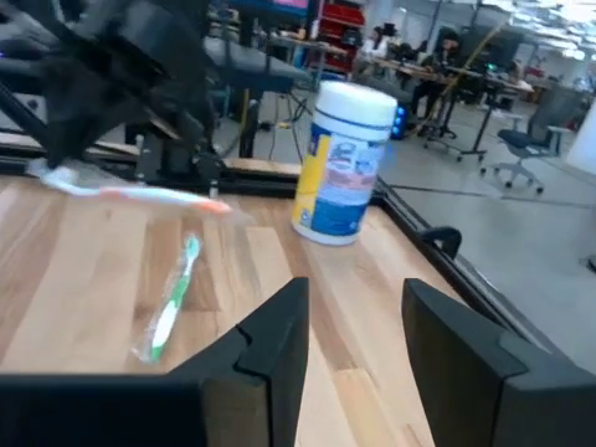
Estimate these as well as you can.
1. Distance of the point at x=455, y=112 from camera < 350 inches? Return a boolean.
true
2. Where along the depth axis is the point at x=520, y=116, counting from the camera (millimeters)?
4801 millimeters
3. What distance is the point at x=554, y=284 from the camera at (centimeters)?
253.2 centimeters
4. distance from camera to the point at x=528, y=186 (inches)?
175.4 inches
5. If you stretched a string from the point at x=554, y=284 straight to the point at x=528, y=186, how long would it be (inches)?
90.4 inches
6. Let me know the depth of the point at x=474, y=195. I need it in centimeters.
381.5 centimeters
